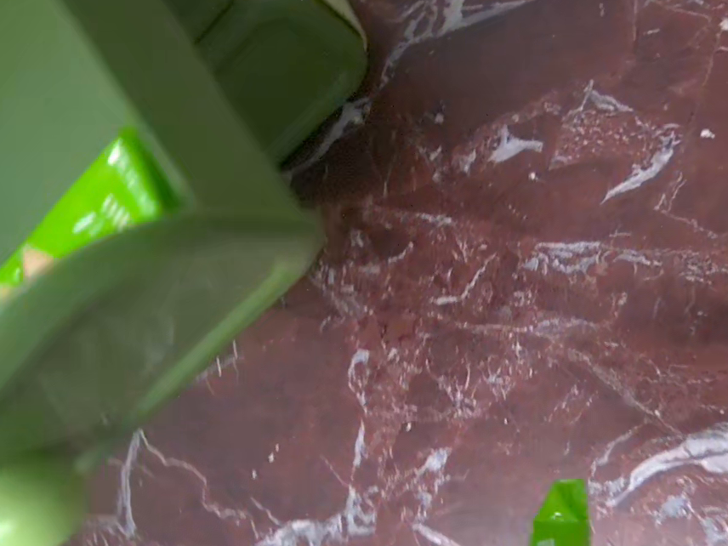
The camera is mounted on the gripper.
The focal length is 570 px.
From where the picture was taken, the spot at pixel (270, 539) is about 0.326 m away.
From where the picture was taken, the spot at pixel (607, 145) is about 0.237 m away.
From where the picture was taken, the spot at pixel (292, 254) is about 0.139 m away.
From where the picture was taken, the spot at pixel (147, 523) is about 0.382 m away.
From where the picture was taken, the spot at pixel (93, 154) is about 0.188 m away.
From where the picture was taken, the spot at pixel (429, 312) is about 0.281 m away.
